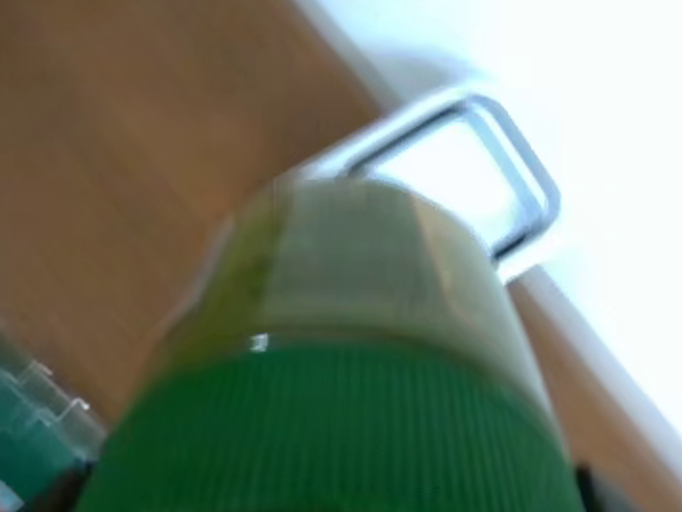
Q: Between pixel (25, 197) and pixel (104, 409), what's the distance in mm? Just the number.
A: 106
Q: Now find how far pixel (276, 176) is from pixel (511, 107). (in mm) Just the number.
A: 127
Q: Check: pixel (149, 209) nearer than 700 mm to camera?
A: Yes
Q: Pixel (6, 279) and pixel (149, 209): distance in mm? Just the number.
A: 74
